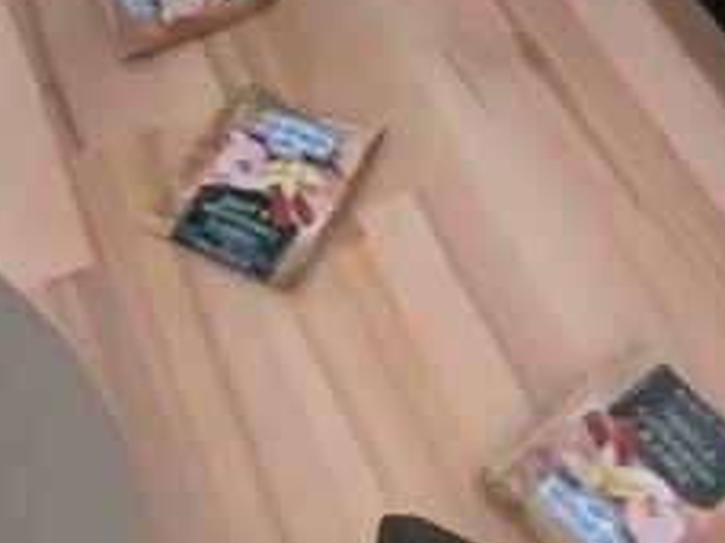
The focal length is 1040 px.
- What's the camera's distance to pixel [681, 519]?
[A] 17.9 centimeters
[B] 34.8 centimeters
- B
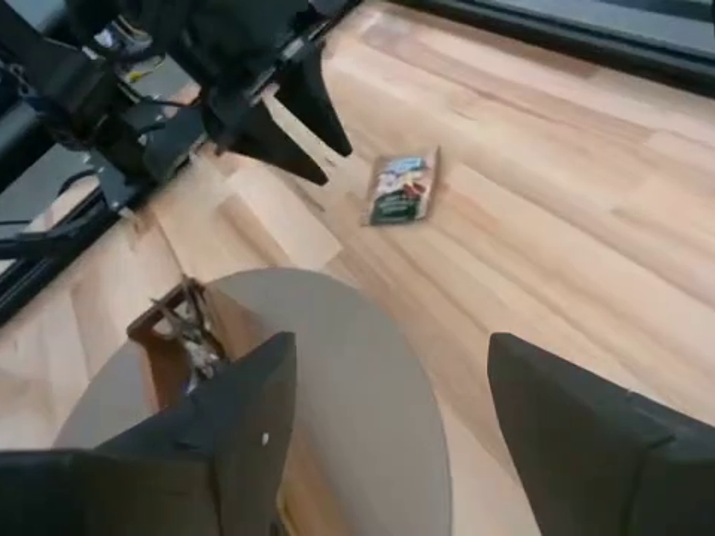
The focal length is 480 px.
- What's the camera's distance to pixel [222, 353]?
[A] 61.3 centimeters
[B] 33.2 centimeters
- B
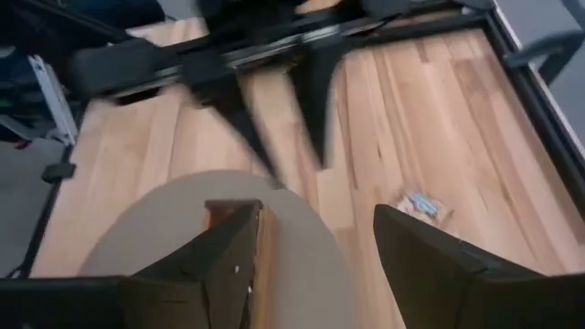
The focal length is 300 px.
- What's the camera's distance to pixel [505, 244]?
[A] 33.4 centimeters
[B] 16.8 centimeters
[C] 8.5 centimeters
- A
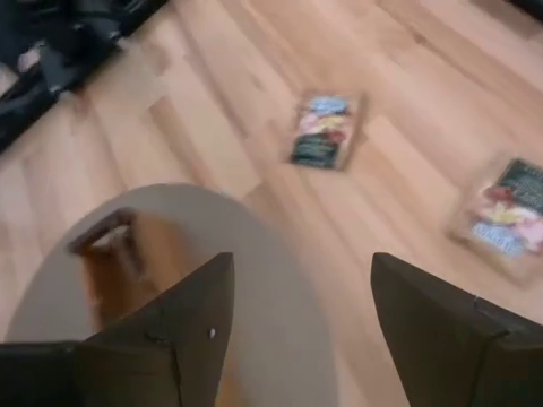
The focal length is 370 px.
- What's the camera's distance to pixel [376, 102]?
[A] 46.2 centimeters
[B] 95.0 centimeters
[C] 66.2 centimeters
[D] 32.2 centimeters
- D
